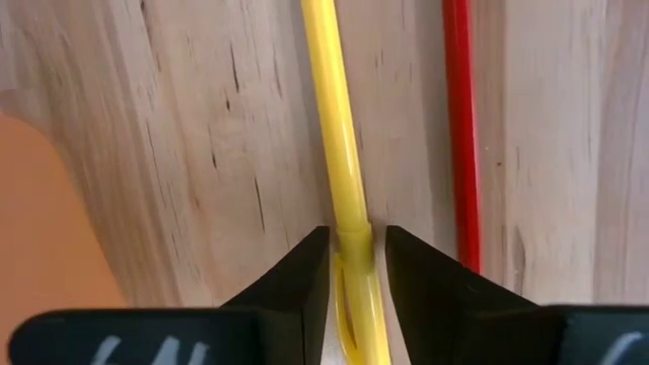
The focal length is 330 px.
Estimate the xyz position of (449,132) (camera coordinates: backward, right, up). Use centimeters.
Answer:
(-10.3, 3.7, 1.6)

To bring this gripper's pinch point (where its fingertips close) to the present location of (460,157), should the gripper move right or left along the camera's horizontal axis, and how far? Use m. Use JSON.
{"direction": "right", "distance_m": 0.030}

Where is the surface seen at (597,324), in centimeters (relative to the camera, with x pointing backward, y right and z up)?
(-3.5, 2.8, -1.5)

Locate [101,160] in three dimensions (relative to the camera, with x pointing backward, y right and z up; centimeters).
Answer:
(-11.4, -8.0, 0.8)

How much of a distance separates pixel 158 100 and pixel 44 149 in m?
0.046

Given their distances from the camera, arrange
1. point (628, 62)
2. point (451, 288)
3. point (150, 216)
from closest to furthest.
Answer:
point (451, 288)
point (628, 62)
point (150, 216)

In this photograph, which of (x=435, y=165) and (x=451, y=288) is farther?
(x=435, y=165)

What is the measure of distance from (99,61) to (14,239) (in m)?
0.078

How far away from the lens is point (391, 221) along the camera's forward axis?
11.1cm

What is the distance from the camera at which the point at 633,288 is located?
110 mm

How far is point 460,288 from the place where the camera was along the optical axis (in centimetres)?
6.5

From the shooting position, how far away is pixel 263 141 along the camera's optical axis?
108 mm

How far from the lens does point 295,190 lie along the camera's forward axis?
111mm

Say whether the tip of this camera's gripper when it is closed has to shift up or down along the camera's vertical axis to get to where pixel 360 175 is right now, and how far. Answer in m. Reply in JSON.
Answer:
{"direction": "up", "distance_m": 0.021}

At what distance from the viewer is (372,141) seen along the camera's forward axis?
0.105 m

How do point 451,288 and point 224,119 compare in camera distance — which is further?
point 224,119

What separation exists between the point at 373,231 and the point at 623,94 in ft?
0.280

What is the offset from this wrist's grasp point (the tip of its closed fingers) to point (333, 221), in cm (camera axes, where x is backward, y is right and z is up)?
(-0.3, -1.0, 0.5)

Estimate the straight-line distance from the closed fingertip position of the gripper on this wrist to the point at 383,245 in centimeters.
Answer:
1.0

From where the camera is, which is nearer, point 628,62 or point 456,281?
point 456,281

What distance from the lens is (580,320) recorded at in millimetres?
35

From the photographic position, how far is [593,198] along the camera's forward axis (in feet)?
0.341

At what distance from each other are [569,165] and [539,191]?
1.1 cm

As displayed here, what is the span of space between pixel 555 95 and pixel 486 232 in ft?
0.154

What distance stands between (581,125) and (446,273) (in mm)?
69

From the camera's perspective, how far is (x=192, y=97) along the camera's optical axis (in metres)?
0.106

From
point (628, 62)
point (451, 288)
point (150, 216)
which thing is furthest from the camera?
point (150, 216)
